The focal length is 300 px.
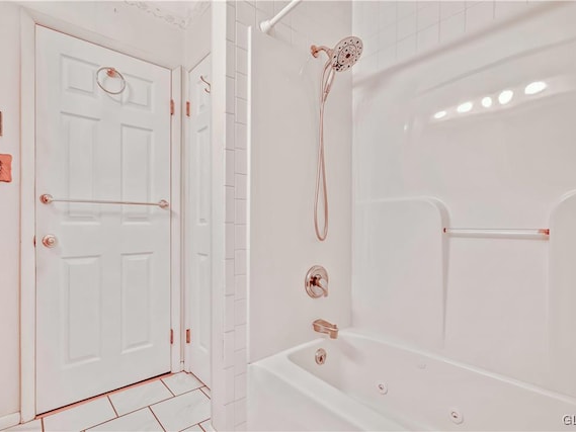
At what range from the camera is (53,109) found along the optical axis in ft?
5.22

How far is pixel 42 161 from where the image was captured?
156cm

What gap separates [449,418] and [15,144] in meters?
2.30

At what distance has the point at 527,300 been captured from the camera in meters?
1.12

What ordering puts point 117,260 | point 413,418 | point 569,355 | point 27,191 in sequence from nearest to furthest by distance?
1. point 569,355
2. point 413,418
3. point 27,191
4. point 117,260

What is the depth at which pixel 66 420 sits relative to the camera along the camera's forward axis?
151cm

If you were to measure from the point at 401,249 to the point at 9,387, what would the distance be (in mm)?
2011

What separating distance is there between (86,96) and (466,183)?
2.01 metres

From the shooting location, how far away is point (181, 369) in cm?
205

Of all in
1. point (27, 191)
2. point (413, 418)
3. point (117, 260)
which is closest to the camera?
point (413, 418)

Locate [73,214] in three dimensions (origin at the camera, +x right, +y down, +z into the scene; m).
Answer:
(-1.21, -0.01, 1.67)

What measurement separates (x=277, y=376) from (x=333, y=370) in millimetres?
413

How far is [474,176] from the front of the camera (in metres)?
1.25

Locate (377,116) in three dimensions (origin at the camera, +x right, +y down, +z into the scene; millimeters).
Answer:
(444, -498, 1554)

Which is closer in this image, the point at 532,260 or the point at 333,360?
the point at 532,260

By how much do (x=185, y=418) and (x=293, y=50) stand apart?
1878 mm

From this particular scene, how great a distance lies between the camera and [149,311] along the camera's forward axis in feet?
6.32

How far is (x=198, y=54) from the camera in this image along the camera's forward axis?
195 cm

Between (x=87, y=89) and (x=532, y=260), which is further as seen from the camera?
(x=87, y=89)

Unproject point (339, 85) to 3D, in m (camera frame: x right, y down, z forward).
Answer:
(0.26, -0.67, 1.57)

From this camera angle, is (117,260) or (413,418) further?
(117,260)

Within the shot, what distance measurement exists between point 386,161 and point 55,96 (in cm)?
179

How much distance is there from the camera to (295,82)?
1358 mm
